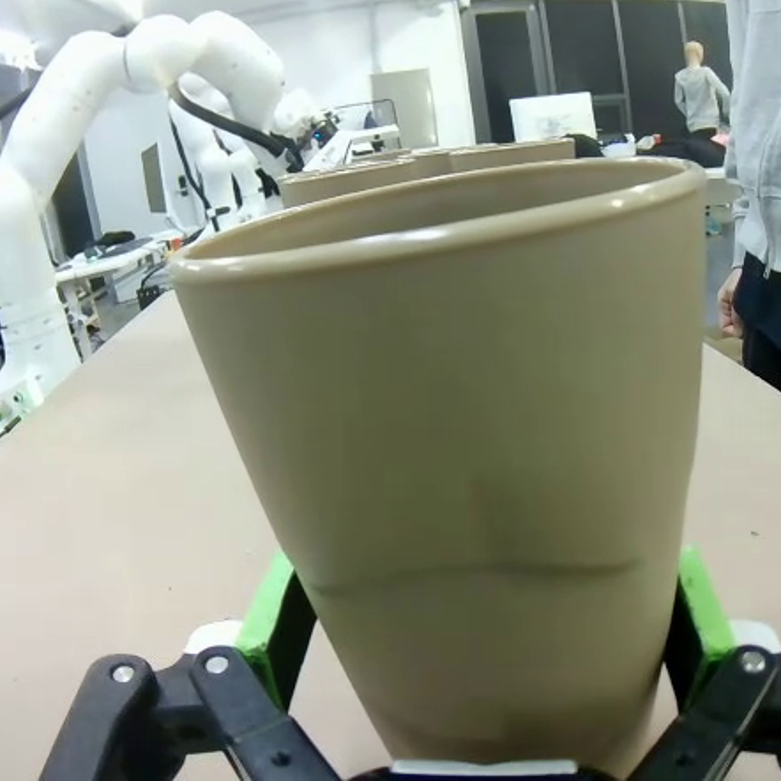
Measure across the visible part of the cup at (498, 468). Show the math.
Actual size ≈ 5.8 cm
Edge pixels: (248, 468), (690, 468)
Apparent size = 690 − 248 = 442 px
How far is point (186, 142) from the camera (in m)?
2.191
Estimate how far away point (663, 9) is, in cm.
514.9
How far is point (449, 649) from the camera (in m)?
0.081
